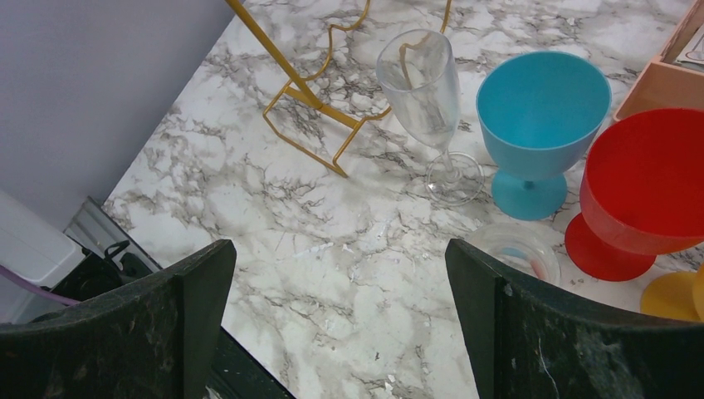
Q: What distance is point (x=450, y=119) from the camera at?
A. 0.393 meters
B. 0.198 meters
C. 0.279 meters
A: C.
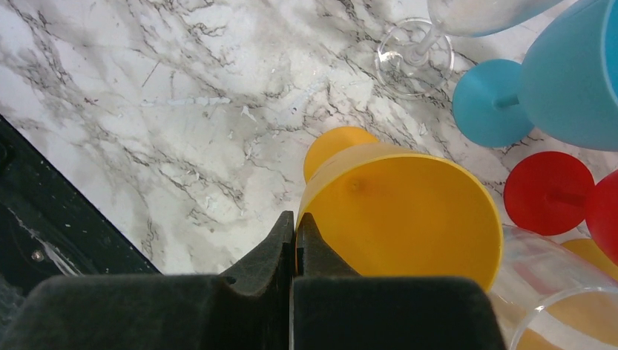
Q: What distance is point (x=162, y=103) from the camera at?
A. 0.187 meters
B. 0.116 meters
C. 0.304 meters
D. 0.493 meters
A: C.
